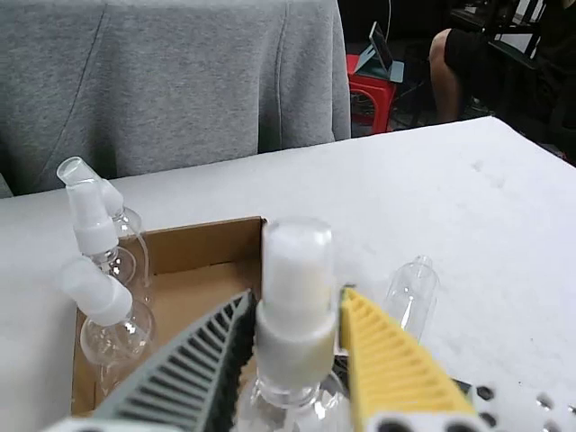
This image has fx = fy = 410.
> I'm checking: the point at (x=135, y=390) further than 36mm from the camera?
Yes
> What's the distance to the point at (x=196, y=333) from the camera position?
Looks like 10.0cm.
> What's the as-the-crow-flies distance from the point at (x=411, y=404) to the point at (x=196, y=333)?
Looks like 5.1cm.
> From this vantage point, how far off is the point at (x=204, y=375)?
8.8cm.
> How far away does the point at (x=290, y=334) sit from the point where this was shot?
I'd estimate 11.6cm.
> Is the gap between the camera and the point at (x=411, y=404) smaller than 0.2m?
Yes
